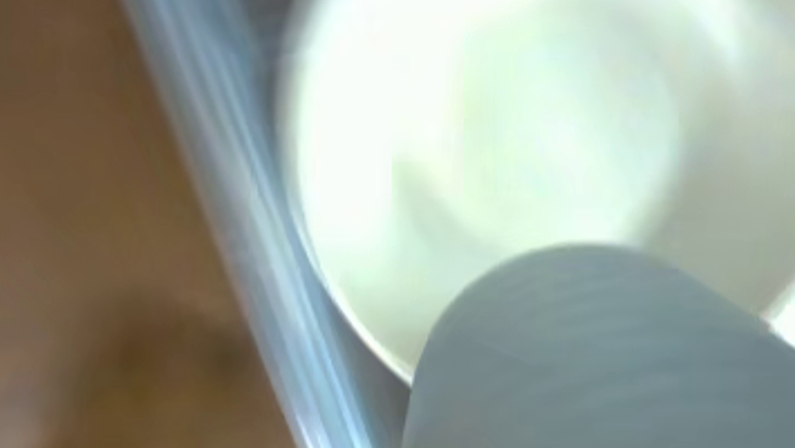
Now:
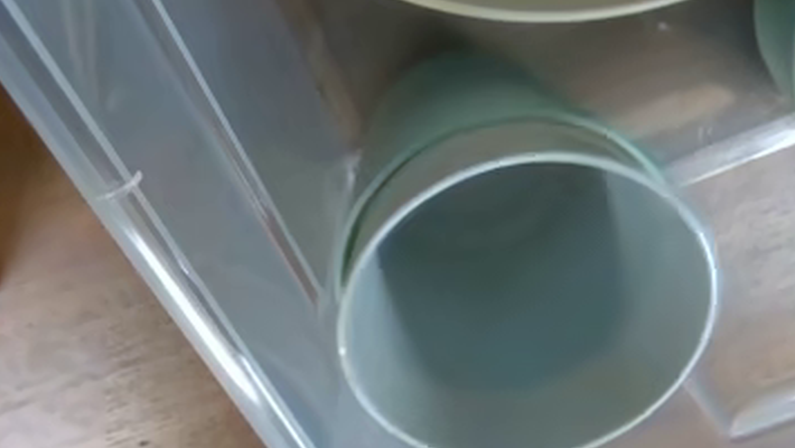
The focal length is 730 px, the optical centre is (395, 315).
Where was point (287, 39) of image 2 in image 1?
[375, 411]
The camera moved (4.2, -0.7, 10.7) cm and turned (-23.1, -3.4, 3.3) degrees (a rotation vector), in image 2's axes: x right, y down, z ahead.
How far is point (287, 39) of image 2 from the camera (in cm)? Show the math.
Match in image 1: (375, 411)
Lens distortion: small
With the camera's turn undone = (375, 411) rotated by (23.1, 3.4, -3.3) degrees = (416, 111)
Disparity in x = 416 - 287 = 129 px
Pixels from centre = 416 - 395 = 21 px
Depth = (focal length * move right - pixels from centre * move ahead) / disparity = (730 * 4.2 - 21 * 10.7) / 129 = (3066 - 224.7) / 129 = 2841.3 / 129 = 22.0 cm
